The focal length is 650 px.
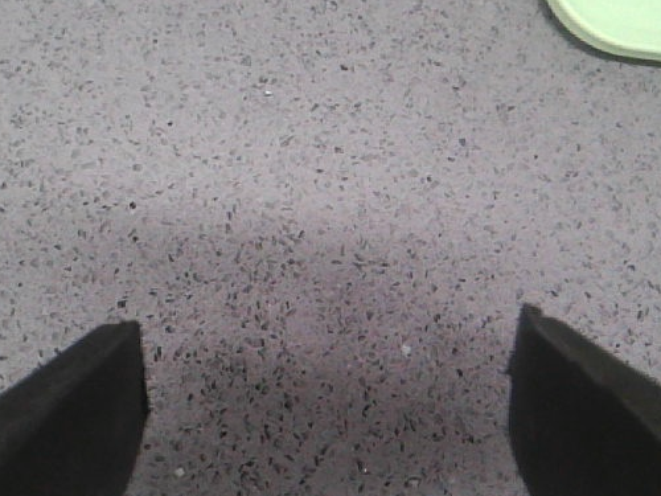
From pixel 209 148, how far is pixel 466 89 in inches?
4.02

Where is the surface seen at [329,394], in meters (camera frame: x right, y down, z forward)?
(0.000, 0.047, 0.211)

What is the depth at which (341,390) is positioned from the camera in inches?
8.36

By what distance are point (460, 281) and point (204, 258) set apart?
89mm

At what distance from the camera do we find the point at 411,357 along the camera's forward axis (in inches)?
8.63

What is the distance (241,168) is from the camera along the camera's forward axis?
22.5 centimetres

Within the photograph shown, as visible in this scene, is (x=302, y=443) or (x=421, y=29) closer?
(x=302, y=443)

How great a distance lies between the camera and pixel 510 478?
21.5 cm

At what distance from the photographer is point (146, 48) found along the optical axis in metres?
0.23

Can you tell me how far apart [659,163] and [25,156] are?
0.771 feet

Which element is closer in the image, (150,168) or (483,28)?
(150,168)

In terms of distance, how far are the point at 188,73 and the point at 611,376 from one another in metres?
0.19

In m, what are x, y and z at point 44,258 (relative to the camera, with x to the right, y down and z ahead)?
(-0.091, 0.003, 0.207)

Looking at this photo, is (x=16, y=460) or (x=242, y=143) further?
(x=242, y=143)

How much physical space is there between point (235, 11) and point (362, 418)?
15.4 centimetres

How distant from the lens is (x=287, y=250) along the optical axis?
22.1 centimetres

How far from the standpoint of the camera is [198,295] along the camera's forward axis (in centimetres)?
21.2

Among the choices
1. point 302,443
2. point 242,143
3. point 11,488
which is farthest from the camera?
point 242,143

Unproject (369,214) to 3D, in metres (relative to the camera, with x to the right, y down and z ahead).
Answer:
(0.014, -0.012, 0.229)

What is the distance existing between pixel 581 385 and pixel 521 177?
6.45 inches

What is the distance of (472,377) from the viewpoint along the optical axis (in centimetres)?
22.1

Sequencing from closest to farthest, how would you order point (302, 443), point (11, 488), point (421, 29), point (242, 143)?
1. point (11, 488)
2. point (302, 443)
3. point (242, 143)
4. point (421, 29)

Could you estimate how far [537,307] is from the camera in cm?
23.2
